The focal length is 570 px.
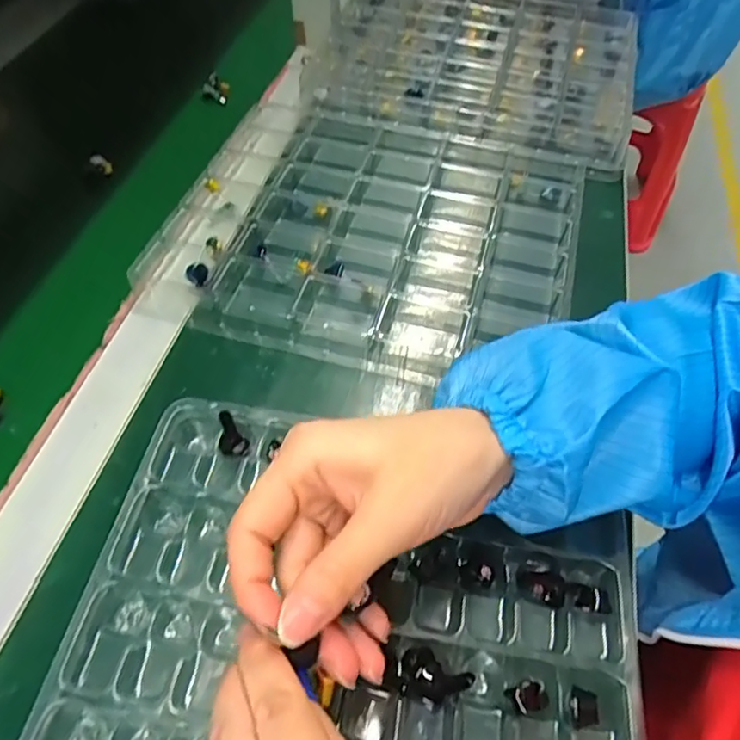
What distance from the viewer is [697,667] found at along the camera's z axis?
268 mm

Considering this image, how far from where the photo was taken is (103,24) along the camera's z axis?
71.2 centimetres

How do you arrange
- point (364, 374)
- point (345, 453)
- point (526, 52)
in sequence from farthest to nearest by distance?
point (526, 52), point (364, 374), point (345, 453)

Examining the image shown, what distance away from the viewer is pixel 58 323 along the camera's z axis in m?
0.62

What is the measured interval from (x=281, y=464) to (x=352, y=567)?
0.04m

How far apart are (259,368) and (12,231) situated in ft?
2.40

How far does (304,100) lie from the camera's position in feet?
1.71

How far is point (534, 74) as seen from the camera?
1.825 ft

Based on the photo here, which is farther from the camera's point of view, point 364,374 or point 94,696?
point 364,374

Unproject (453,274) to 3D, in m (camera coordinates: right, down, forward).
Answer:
(0.062, -0.071, 0.422)

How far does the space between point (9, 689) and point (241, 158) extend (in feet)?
1.29

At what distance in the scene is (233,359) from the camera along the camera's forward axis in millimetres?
376

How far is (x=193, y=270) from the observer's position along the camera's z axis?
0.40 m

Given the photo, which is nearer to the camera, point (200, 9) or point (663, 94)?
point (200, 9)

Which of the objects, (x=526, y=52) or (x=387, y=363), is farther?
(x=526, y=52)

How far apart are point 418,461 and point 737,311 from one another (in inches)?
8.48

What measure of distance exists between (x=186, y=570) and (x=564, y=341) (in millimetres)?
213

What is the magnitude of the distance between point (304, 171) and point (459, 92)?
0.17 m

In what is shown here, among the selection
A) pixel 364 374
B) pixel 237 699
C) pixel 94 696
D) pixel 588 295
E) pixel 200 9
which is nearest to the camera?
pixel 237 699

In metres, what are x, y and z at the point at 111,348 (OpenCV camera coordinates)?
(-0.171, -0.015, 0.375)

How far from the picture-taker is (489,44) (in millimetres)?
586

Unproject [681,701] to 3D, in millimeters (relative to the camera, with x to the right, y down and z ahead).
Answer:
(151, 161, 275)

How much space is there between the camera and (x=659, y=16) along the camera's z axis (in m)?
1.15
